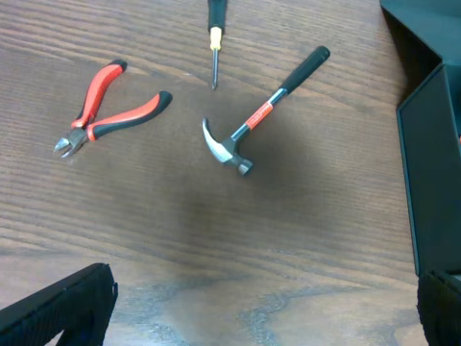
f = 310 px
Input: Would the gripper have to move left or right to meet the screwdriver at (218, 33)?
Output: Left
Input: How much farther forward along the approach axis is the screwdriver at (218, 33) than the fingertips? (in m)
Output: Around 0.298m
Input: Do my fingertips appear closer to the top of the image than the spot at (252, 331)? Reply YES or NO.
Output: YES
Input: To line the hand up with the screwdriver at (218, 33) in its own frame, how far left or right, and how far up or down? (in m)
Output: 0.054m left, 0.060m up
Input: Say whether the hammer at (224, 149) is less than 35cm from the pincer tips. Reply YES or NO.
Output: YES
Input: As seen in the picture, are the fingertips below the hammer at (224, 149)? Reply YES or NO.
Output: YES
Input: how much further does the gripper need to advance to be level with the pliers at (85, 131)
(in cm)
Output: Around 19.5cm
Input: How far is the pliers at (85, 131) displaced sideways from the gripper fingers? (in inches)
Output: 6.4in left
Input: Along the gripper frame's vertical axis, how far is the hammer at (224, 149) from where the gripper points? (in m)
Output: 0.034m down
